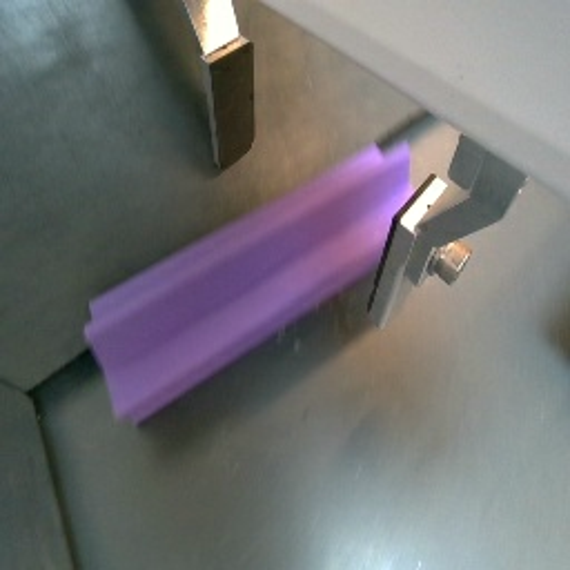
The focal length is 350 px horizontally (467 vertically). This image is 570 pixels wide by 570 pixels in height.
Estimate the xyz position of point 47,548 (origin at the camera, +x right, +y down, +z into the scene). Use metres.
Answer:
(-0.078, 0.067, 0.118)

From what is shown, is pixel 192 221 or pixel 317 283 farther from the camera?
pixel 192 221

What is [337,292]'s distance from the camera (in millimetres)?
178

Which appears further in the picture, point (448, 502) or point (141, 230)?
point (141, 230)

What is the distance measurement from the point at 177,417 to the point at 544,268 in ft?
0.64

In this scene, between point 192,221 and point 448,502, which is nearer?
point 448,502

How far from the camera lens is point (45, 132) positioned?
0.14 meters

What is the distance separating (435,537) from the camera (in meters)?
0.13

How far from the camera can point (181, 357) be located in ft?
0.43

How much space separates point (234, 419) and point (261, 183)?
9.0 centimetres

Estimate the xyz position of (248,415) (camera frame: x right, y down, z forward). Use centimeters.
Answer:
(-1.3, 4.1, 15.1)

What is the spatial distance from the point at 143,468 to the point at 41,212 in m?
0.09

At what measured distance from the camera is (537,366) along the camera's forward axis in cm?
16.0

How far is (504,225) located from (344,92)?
108 mm

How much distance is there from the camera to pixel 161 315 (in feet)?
0.43

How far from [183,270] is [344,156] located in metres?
0.11

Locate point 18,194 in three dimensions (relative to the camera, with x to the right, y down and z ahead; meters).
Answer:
(-0.105, -0.028, 0.140)

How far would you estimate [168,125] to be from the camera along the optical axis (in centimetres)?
16.2

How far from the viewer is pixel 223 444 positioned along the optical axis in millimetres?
145

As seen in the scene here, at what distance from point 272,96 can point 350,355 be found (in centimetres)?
10.7

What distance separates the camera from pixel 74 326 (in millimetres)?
151
